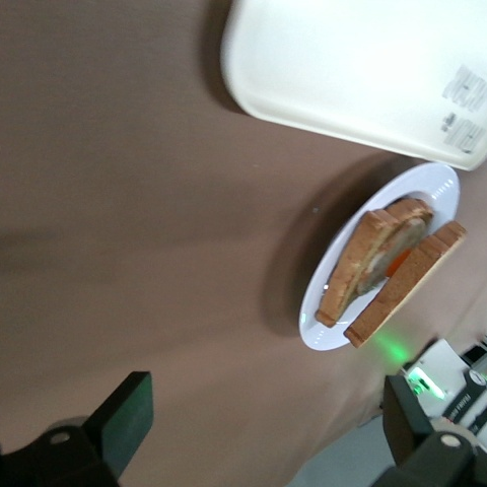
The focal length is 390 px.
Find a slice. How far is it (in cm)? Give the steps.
Location: (435, 248)
Opposite edges: (349, 339), (458, 224)
Apparent size = √((458 - 349)² + (339 - 224)²) = 158 px
Physical size ≈ 13.6 cm
Distance = focal length × physical size / apparent size = 390 × 13.6 / 158 = 33.6 cm
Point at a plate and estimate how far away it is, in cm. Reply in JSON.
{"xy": [430, 182], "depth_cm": 35.9}
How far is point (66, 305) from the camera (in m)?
0.217
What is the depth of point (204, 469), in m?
0.462
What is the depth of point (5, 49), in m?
0.141
